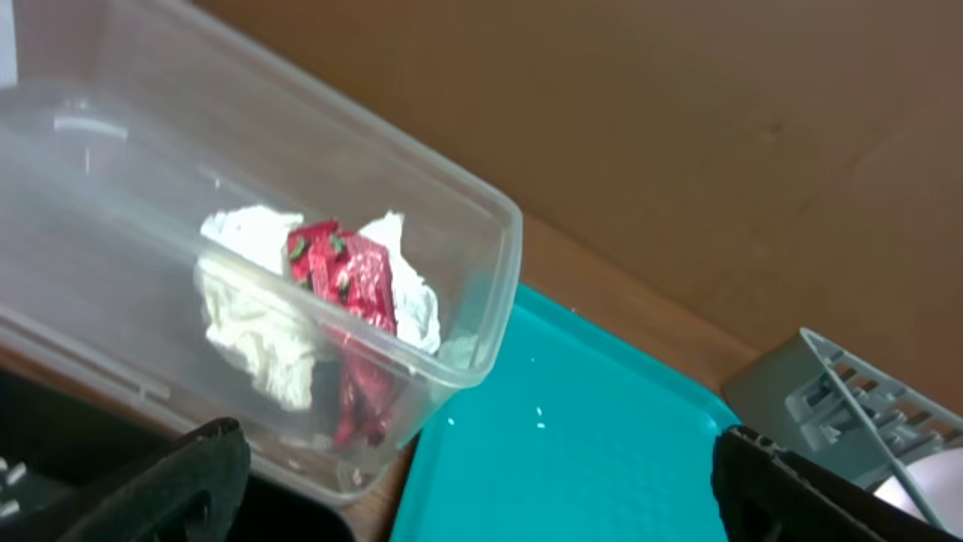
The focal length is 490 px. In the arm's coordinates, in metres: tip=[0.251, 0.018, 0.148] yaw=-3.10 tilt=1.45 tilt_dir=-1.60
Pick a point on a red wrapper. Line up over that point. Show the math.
Red wrapper: at (339, 261)
Where the gripper would land: below the picture
Gap right in the picture ≈ -0.038 m
Gap up in the picture ≈ 0.178 m
Picture right, in the arm's axes = (cos(yaw), sin(yaw)) = (cos(-3.10), sin(-3.10)) = (-0.999, -0.042)
Picture up, in the arm's axes = (-sin(yaw), cos(yaw)) = (0.042, -0.999)
Move = gap right * picture right + gap up * picture up = -0.038 * (-0.999, -0.042) + 0.178 * (0.042, -0.999) = (0.045, -0.176) m
New position = tip + move = (0.251, 0.018) + (0.045, -0.176) = (0.296, -0.158) m
Length of the move = sqrt(0.045^2 + (-0.176)^2) = 0.182 m
Lined up to begin with (within 0.02 m)? 0.182 >= 0.02, so no
